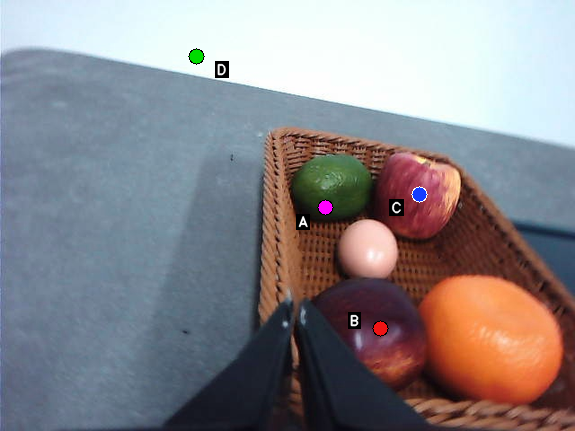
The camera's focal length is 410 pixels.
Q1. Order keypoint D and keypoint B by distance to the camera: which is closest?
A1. keypoint B

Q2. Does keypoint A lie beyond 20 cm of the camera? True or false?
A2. True.

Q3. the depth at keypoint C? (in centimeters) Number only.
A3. 33.5

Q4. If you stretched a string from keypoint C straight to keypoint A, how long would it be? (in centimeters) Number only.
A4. 7.7

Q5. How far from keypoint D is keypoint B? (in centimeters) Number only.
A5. 60.9

